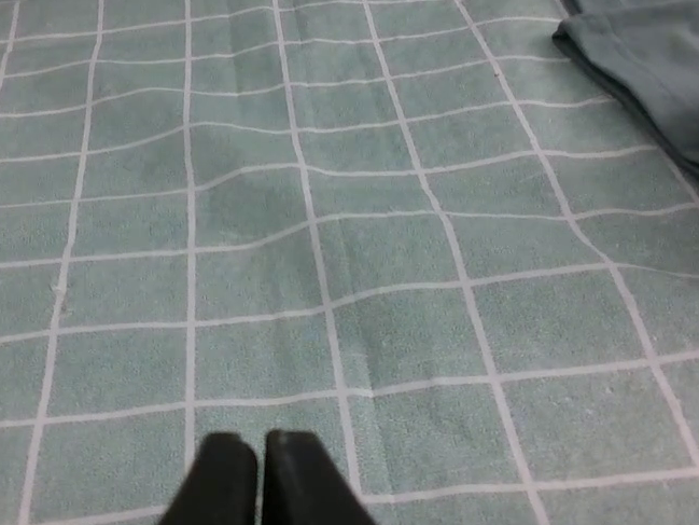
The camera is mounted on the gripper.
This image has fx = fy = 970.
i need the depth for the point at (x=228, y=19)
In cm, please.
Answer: About 50.8 cm
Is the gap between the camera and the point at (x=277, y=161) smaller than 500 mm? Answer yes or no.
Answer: Yes
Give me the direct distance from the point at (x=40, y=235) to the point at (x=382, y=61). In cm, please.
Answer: About 18.8 cm
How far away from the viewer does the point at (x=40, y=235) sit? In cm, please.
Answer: About 36.6 cm
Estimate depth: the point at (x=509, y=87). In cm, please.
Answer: About 44.0 cm
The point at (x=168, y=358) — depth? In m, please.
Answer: About 0.313 m
